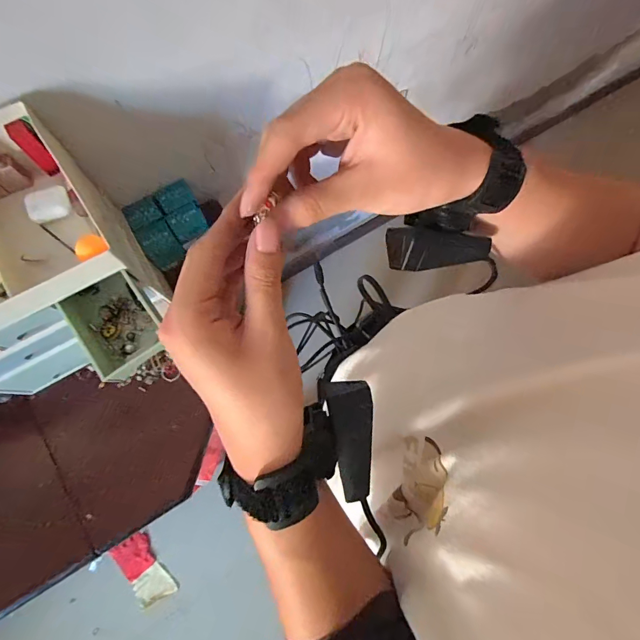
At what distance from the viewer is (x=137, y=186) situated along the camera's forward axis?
72.0 cm

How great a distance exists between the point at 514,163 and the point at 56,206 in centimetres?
52.6

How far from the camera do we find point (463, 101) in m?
0.98

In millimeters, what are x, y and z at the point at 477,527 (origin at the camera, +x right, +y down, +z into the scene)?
(75, 99, 182)

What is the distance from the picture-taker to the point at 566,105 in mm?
1542

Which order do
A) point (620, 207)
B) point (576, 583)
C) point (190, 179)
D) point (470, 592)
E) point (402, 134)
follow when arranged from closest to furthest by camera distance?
point (576, 583)
point (470, 592)
point (402, 134)
point (620, 207)
point (190, 179)

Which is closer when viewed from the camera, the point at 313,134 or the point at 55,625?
the point at 313,134

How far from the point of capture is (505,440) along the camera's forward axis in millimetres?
197

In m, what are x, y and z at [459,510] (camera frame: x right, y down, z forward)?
(0.072, 0.098, 0.198)

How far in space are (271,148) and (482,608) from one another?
8.69 inches

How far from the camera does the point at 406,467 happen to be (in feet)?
0.97

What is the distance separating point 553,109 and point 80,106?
66.65 inches

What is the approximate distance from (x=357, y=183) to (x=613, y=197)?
0.19 metres

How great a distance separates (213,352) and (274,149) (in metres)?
0.10

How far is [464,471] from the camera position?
0.677 feet

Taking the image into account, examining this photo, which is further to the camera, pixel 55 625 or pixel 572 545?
pixel 55 625

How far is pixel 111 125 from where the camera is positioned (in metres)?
0.65

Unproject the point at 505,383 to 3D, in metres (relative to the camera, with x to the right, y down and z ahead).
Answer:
(0.108, 0.037, 0.224)

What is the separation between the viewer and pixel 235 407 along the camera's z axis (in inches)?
7.79

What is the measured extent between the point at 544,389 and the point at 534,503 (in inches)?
2.35

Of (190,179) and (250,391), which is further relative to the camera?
(190,179)

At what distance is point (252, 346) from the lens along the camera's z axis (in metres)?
0.20

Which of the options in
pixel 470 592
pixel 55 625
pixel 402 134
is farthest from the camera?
pixel 55 625
